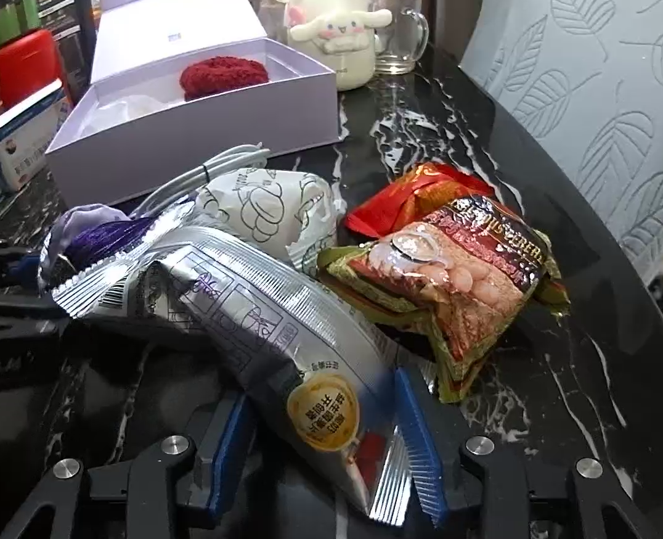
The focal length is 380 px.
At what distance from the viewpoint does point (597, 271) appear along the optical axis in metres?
0.18

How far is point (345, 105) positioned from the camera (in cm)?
34.9

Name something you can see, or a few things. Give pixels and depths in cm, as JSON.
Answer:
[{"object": "grey chair", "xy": [626, 97], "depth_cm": 26.4}, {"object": "red packet", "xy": [416, 196], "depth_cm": 17.5}, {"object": "white patterned pouch", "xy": [268, 208], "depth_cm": 14.3}, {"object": "cereal packet", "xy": [466, 295], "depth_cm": 12.0}, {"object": "silver foil snack packet", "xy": [275, 325], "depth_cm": 9.8}]

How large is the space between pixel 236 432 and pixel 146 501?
0.03 metres

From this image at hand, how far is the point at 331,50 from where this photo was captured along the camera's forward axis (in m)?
0.32

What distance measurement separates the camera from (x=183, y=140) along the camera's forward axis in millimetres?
240

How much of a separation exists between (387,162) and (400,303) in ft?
0.52

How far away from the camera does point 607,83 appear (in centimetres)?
28.9

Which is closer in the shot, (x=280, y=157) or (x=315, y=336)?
(x=315, y=336)

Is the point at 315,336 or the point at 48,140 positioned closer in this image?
the point at 315,336

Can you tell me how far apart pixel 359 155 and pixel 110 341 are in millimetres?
209

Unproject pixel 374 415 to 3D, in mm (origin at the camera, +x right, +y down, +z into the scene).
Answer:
(13, 44, 108)

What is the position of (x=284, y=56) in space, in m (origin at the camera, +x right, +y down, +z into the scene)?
(-0.049, -0.223, 0.351)

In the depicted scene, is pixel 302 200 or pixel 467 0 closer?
pixel 302 200

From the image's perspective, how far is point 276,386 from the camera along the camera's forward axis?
0.10 meters

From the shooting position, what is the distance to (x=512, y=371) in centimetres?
14.0

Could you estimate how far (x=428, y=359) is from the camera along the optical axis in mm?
148

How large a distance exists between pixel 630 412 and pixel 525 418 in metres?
0.06
